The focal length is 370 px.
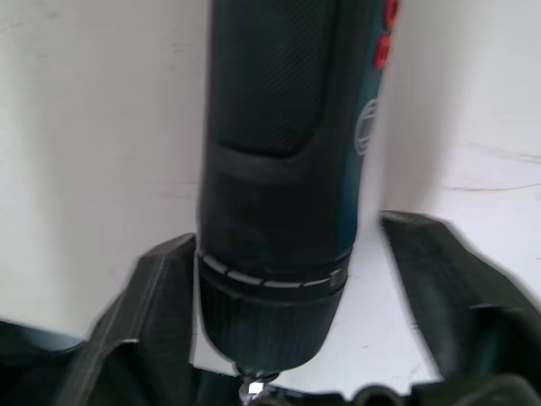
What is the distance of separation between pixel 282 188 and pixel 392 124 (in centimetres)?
3.8

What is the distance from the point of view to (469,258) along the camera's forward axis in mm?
75

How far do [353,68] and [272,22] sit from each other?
1.7 cm

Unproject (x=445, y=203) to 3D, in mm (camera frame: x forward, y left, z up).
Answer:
(98, -47, 0)

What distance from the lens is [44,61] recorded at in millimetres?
99

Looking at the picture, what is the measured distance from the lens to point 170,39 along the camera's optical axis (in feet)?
0.295

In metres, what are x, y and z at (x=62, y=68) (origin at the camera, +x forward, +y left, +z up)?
(0.099, 0.058, 0.037)

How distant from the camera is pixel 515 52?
83 mm

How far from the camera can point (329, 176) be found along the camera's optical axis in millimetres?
73

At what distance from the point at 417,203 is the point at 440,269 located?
0.090 ft

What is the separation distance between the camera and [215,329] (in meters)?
0.092

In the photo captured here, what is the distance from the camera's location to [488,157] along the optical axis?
0.093 meters

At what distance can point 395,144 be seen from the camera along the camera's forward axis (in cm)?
9.4

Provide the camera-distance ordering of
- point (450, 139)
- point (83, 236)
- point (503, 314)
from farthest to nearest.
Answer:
point (83, 236) → point (450, 139) → point (503, 314)

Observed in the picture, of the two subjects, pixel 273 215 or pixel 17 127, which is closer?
pixel 273 215

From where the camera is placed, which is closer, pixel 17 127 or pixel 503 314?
pixel 503 314

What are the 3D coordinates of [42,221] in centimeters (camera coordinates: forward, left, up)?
(12.3, 7.9, -0.6)

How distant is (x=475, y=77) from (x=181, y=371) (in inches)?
3.74

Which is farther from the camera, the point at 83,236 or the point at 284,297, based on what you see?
the point at 83,236

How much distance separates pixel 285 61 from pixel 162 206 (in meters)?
0.063

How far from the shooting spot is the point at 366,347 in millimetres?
91

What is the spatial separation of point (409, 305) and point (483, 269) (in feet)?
0.075

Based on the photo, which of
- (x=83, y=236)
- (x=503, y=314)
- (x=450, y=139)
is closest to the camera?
(x=503, y=314)
